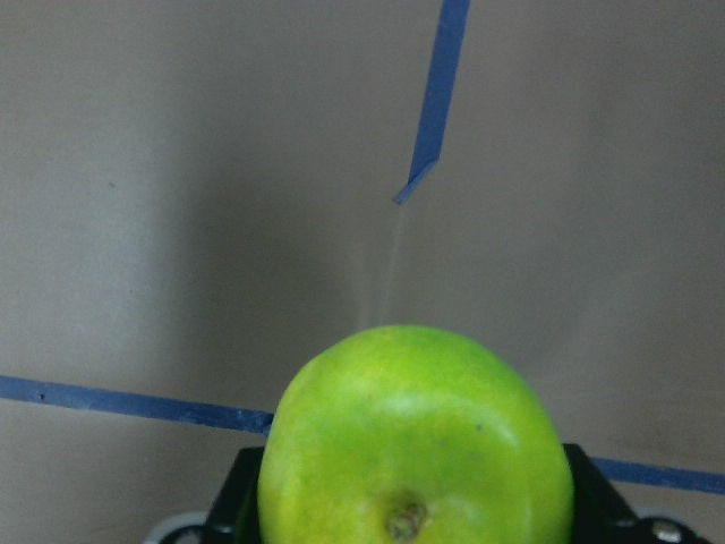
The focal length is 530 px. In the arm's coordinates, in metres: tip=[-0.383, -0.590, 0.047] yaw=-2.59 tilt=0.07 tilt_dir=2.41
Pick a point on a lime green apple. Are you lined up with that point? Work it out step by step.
Lime green apple: pixel (409, 436)
Going straight down, the gripper lands at: (393, 388)
Gap right in the image ~ -0.003 m
Gap up in the image ~ 0.029 m (measured in the arm's xy plane; from this camera angle, the point appears below the landing spot)
Image right, in the arm's axes = (cos(yaw), sin(yaw)) = (cos(-2.59), sin(-2.59)) = (-0.852, -0.524)
Image up, in the arm's axes = (-sin(yaw), cos(yaw)) = (0.524, -0.852)
Move = gap right * image right + gap up * image up = -0.003 * (-0.852, -0.524) + 0.029 * (0.524, -0.852) = (0.018, -0.023) m
New position = tip + move = (-0.383, -0.590) + (0.018, -0.023) = (-0.365, -0.613) m
Distance to move = sqrt(0.018**2 + (-0.023)**2) = 0.029 m
Lined up (within 0.02 m)? 0.029 >= 0.02, so no
